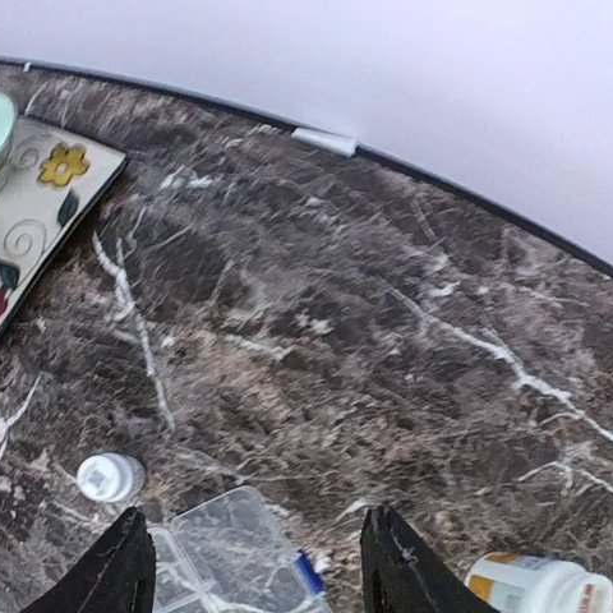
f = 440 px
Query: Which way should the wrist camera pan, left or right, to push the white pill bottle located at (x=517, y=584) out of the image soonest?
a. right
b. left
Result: b.
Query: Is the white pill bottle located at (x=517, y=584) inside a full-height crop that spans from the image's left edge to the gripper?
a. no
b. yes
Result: a.
